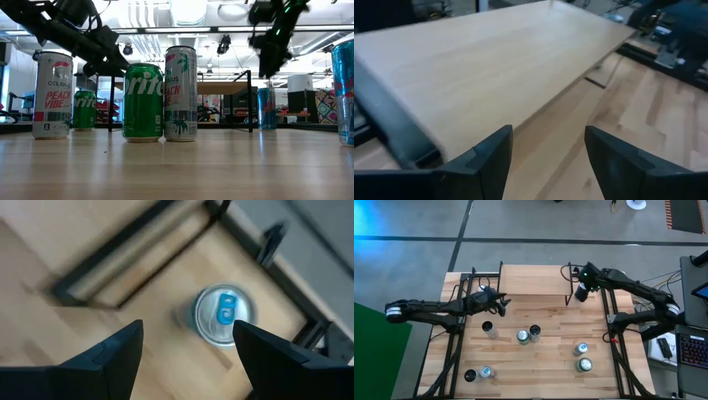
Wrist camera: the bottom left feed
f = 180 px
Along the gripper's axis, how far is the blue-tabbed can at (224, 313) ahead of the jaws? No need to be exact.
approximately 3 centimeters
I'm aiming for the blue-tabbed can at (224, 313): left or right from here?
right
